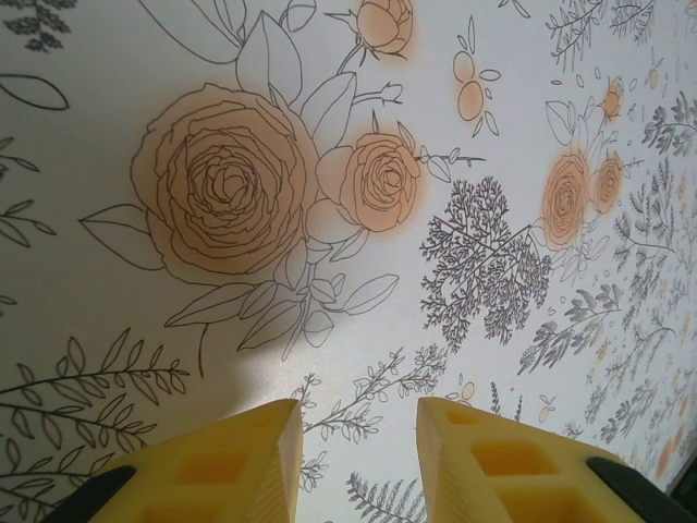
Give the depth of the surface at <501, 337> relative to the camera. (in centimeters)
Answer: approximately 16.7 cm
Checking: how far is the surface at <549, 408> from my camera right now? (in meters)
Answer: approximately 0.209 m
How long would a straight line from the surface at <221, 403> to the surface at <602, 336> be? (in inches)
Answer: approximately 8.7 in
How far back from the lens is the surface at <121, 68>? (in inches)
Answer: approximately 2.8 in
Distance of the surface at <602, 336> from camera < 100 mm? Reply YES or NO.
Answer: NO
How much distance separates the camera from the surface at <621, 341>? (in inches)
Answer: approximately 10.1 in
